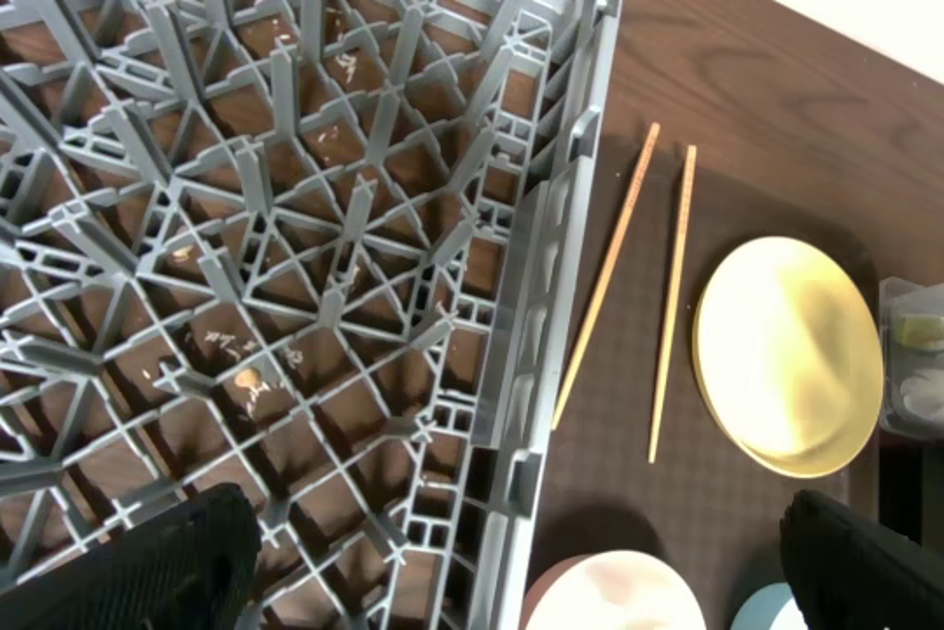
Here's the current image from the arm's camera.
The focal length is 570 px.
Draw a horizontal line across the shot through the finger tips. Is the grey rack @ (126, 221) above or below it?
above

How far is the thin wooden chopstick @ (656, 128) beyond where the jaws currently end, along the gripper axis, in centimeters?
39.7

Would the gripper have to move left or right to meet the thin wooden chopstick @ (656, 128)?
right

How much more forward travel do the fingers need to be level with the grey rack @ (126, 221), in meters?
0.224

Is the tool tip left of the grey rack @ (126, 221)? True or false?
false

